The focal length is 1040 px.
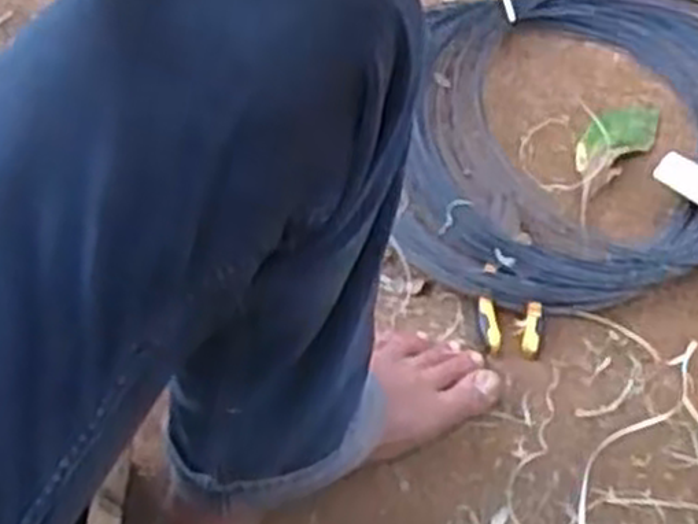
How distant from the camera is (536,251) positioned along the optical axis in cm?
80.3

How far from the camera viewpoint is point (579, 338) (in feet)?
2.571

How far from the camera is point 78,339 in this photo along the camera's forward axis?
430 mm

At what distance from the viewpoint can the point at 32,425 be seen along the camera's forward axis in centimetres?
45.1

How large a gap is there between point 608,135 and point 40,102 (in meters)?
0.576

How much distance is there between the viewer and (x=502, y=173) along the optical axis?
0.865 metres

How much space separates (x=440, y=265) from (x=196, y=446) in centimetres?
25.8

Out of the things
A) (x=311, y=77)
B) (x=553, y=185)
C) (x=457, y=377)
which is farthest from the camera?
(x=553, y=185)

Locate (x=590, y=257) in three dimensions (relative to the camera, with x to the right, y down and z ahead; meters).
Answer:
(0.186, -0.004, 0.796)

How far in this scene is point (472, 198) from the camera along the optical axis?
2.768 ft

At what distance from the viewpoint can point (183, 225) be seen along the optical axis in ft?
1.322

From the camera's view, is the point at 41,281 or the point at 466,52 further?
the point at 466,52

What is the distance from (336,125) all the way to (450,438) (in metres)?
0.413

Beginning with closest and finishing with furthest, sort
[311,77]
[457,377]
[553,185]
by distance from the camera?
[311,77] → [457,377] → [553,185]

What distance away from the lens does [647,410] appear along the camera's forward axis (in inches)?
29.64

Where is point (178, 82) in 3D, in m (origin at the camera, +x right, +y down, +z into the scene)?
(-0.061, -0.065, 0.379)

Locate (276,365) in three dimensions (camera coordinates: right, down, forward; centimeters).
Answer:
(-3.7, 5.4, 55.0)

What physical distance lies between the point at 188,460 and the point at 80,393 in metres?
0.203

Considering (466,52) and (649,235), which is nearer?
(649,235)

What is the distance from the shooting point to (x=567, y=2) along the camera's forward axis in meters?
0.946

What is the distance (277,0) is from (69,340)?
16.4cm

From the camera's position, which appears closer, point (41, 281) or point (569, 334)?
point (41, 281)

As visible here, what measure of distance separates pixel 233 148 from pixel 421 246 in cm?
43.0
